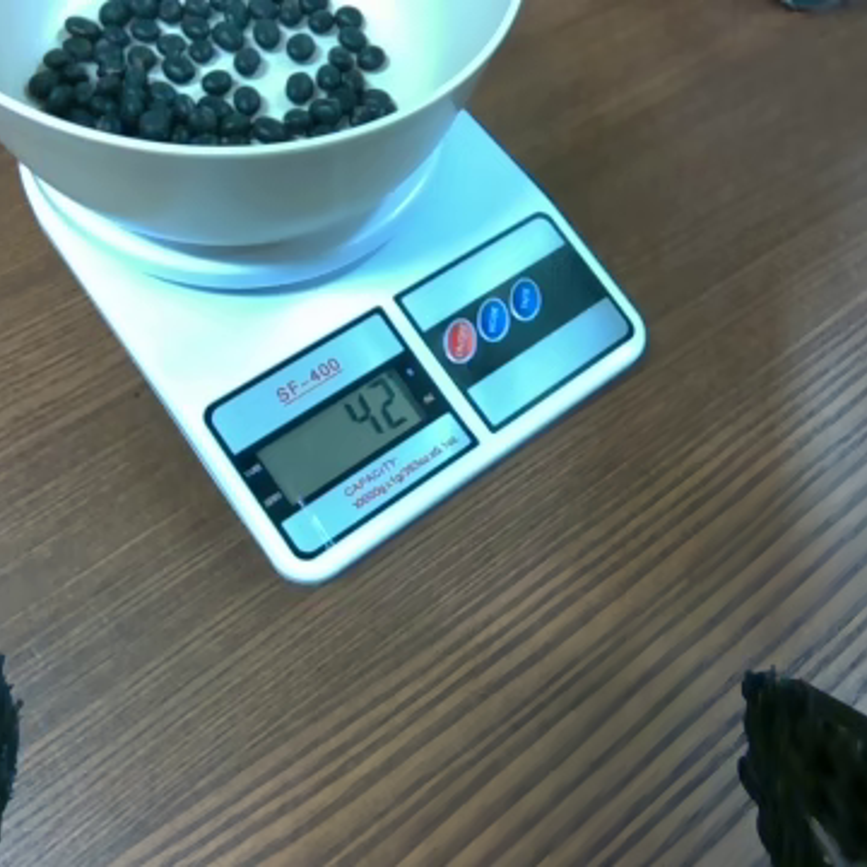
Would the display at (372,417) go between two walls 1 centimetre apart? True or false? false
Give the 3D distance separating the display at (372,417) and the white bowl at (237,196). 8.3 centimetres
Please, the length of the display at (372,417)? 5.0 centimetres
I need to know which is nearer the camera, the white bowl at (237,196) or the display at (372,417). the white bowl
